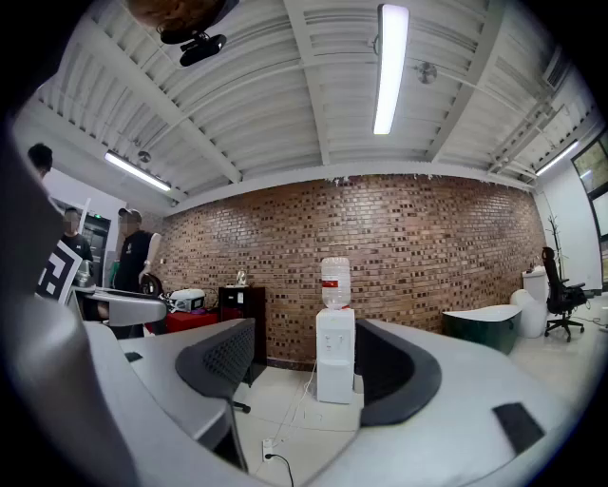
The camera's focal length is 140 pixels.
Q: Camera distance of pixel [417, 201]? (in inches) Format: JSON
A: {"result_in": 60.7}
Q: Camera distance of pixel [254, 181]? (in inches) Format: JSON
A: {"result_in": 82.9}
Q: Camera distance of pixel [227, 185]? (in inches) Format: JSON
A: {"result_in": 88.9}
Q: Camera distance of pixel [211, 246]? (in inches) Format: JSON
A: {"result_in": 80.1}
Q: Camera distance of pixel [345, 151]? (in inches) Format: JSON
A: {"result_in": 73.9}
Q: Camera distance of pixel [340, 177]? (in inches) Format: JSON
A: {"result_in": 71.8}
